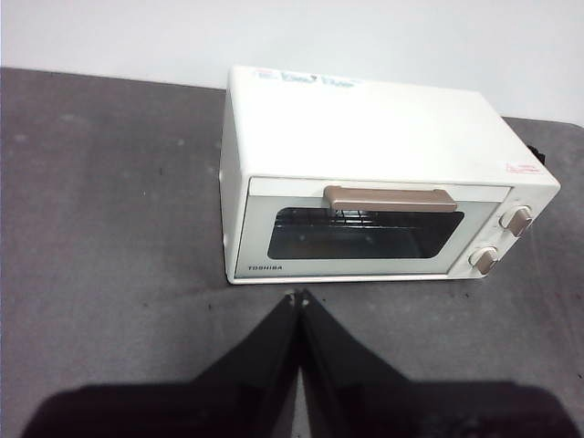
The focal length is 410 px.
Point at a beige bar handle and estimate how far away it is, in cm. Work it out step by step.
Pixel: (370, 200)
Edge pixels: (325, 197), (454, 201)
Apparent span = √((454 − 325)² + (201 − 197)²) = 129 px
Actual span ≈ 13.3 cm
Depth = focal length × actual span / apparent span = 410 × 13.3 / 129 = 42.3 cm
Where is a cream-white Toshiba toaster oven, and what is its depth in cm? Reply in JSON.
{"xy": [356, 180], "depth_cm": 39.9}
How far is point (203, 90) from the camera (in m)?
0.84
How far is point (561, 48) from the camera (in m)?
0.92
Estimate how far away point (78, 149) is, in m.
0.64
